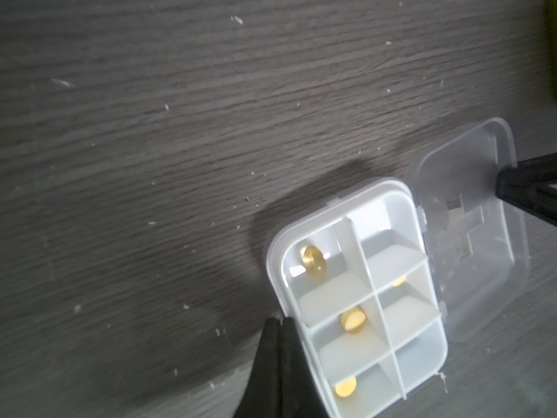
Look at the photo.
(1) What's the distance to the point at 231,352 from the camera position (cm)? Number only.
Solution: 10.0
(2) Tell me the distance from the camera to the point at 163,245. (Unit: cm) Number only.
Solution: 8.6
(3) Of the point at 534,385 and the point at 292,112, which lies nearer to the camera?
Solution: point at 292,112
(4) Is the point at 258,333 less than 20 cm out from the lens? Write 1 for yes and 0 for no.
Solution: 1
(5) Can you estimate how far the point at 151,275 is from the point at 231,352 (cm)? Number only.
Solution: 4.5
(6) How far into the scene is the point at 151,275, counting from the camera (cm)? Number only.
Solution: 8.6
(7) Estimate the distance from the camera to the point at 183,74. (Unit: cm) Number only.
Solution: 8.0
